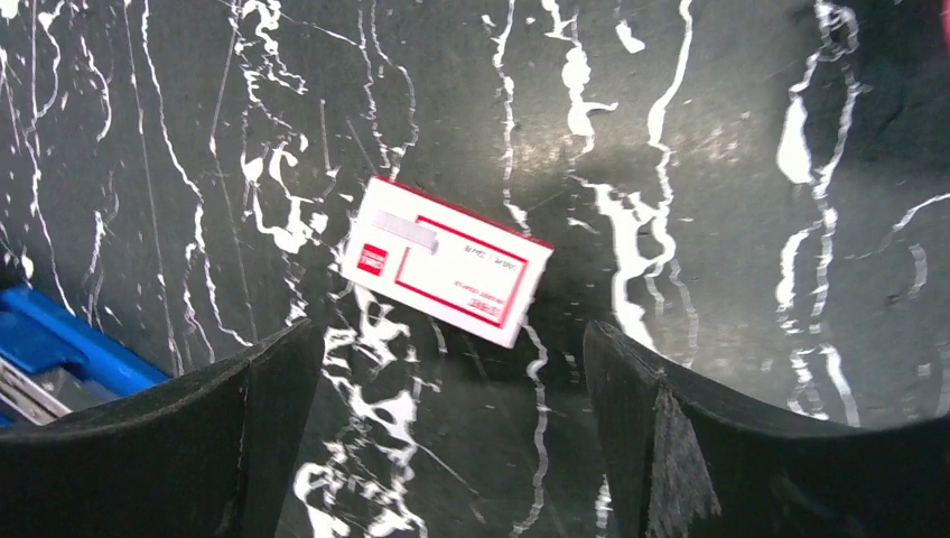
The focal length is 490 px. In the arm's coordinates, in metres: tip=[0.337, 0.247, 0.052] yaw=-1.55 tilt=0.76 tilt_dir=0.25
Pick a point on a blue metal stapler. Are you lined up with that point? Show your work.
Blue metal stapler: pixel (50, 344)
Where the gripper would land, going straight down: (473, 308)
Offset right in the image ≈ -0.181 m
Offset up in the image ≈ -0.020 m
Image right, in the arm's axes = (cos(yaw), sin(yaw)) = (cos(-1.55), sin(-1.55)) = (0.021, -1.000)
Image up, in the arm's axes = (-sin(yaw), cos(yaw)) = (1.000, 0.021)
Move = offset right × image right + offset up × image up = -0.181 × (0.021, -1.000) + (-0.020) × (1.000, 0.021) = (-0.024, 0.181) m
Target = tip + move = (0.337, 0.247) + (-0.024, 0.181) = (0.313, 0.428) m
Length of the move = √((-0.024)² + 0.181²) = 0.183 m
Lined up (within 0.02 m)? 0.183 ≥ 0.02, so no
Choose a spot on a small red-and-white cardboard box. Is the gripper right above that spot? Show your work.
Small red-and-white cardboard box: pixel (434, 257)
Where the gripper would land, going straight down: (473, 308)
Offset right in the image ≈ -0.016 m
Offset up in the image ≈ 0.018 m
Image right, in the arm's axes = (cos(yaw), sin(yaw)) = (cos(-1.55), sin(-1.55)) = (0.021, -1.000)
Image up, in the arm's axes = (-sin(yaw), cos(yaw)) = (1.000, 0.021)
Move = offset right × image right + offset up × image up = -0.016 × (0.021, -1.000) + 0.018 × (1.000, 0.021) = (0.018, 0.016) m
Target = tip + move = (0.337, 0.247) + (0.018, 0.016) = (0.355, 0.263) m
Length of the move = √(0.018² + 0.016²) = 0.024 m
Lined up (within 0.02 m)? 0.024 ≥ 0.02, so no
